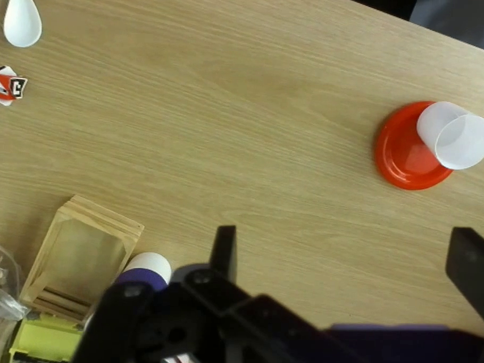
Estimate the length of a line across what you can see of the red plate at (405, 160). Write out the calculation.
Real size ≈ 13.0 cm
Edges: (397, 109), (419, 190)
Apparent size = √((419 - 397)² + (190 - 109)²) = 84 px
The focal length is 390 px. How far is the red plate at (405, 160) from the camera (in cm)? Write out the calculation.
Depth = focal length · real size / apparent size = 390 · 13.0 / 84 = 60.4 cm
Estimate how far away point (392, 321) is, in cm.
70.3
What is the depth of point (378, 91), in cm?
57.0
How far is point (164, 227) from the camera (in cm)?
60.6
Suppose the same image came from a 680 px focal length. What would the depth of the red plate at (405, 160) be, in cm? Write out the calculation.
Depth = focal length · real size / apparent size = 680 · 13.0 / 84 = 105.2 cm
